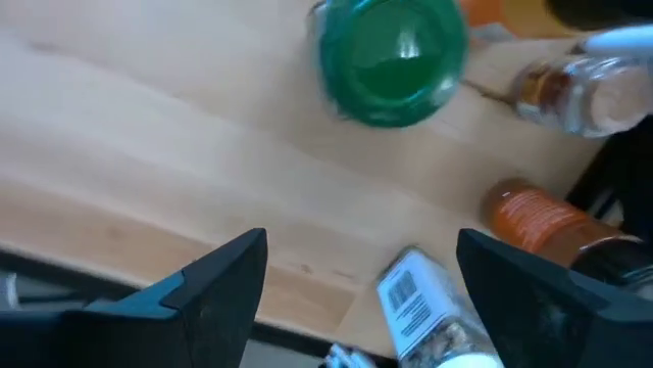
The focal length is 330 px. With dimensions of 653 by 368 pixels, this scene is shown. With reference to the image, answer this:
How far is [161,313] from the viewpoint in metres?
0.056

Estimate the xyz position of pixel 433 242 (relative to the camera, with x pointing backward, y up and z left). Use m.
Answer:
(-0.246, -0.043, -0.076)

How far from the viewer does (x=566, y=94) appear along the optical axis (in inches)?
6.40

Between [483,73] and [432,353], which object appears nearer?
[432,353]

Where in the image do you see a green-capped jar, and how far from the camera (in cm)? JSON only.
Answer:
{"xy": [393, 46], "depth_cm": 10.3}

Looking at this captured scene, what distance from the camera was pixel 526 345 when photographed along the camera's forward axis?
74mm

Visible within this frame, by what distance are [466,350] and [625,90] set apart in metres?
0.140

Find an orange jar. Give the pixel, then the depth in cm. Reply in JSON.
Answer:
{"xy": [547, 221], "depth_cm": 18.3}

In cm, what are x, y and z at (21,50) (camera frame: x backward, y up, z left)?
(-18.1, 7.4, 17.1)

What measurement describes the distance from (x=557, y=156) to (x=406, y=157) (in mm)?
108

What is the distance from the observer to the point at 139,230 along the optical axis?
0.224 m

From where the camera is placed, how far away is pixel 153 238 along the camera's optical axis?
22.7 cm

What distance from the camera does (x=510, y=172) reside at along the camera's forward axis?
231mm

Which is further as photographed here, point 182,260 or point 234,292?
point 182,260

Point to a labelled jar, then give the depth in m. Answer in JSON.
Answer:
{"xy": [429, 306], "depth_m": 0.187}

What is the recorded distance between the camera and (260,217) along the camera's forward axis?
8.97 inches

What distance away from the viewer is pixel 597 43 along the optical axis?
195 millimetres

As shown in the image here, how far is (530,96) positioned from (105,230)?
0.284 metres

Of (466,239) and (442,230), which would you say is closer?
(466,239)

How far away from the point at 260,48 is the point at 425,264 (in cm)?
17.0
